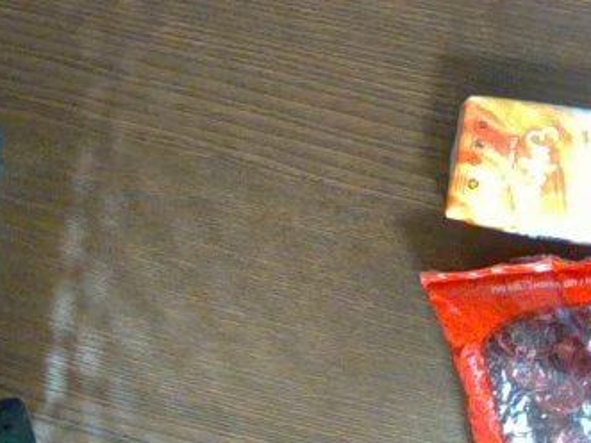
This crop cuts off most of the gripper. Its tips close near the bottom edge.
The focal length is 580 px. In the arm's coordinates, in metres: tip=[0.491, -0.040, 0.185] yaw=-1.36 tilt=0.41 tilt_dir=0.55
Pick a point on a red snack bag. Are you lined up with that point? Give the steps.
Red snack bag: at (545, 318)
Where the gripper would land: (374, 263)
Gap right in the image: about 0.074 m
Gap up in the image: about -0.016 m
Image right, in the arm's axes = (cos(yaw), sin(yaw)) = (cos(-1.36), sin(-1.36)) = (0.209, -0.978)
Image up, in the arm's axes = (-sin(yaw), cos(yaw)) = (0.978, 0.209)
Move = gap right * image right + gap up * image up = 0.074 * (0.209, -0.978) + (-0.016) * (0.978, 0.209) = (0.000, -0.076) m
Target = tip + move = (0.491, -0.040) + (0.000, -0.076) = (0.491, -0.116) m
Length of the move = sqrt(0.000^2 + (-0.076)^2) = 0.076 m
Lined up (within 0.02 m)? 0.076 >= 0.02, so no
